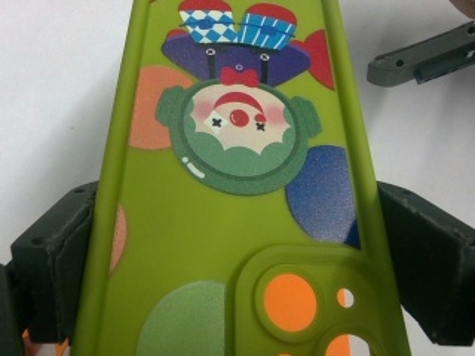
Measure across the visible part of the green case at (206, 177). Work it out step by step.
Physical size ≈ 6.8 cm
Endpoints: (101, 177), (373, 177)
Size in the image = 373 - 101 = 272 px
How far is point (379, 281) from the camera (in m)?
0.072
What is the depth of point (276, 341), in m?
0.066
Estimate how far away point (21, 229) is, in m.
0.162
